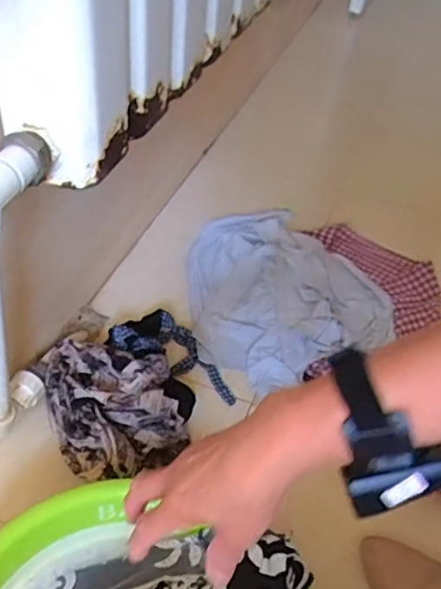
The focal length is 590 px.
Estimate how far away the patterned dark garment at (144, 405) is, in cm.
79.1
